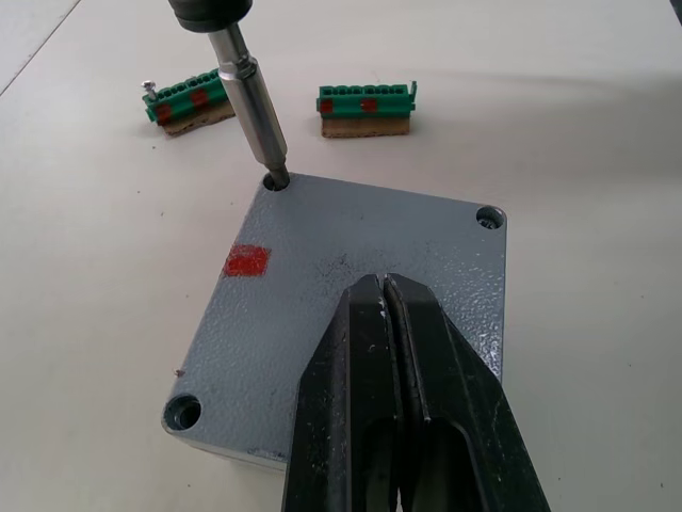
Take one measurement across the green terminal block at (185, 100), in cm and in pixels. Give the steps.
True size ≈ 1.5 cm
Edge pixels: (179, 83), (190, 114)
Apparent size = √((190 - 179)² + (114 - 83)²) = 33 px
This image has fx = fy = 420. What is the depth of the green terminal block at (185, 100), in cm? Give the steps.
Distance from the camera = focal length × true size / apparent size = 420 × 1.5 / 33 = 19.1 cm
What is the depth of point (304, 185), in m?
0.117
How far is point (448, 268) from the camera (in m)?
0.099
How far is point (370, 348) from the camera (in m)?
0.078
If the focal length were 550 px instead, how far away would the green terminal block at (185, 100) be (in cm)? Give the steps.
Distance from the camera = focal length × true size / apparent size = 550 × 1.5 / 33 = 25.0 cm
